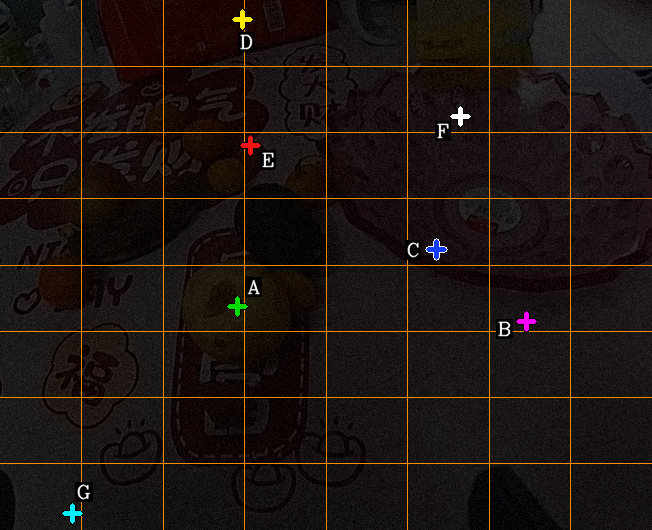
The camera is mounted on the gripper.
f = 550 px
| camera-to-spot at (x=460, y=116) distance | 487 mm. |
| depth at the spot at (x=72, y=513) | 300 mm. |
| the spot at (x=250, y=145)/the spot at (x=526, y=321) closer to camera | The spot at (x=526, y=321). |
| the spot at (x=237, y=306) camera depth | 333 mm. |
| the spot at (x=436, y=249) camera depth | 397 mm. |
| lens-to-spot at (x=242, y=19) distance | 644 mm. |
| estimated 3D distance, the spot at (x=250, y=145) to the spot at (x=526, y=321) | 319 mm. |
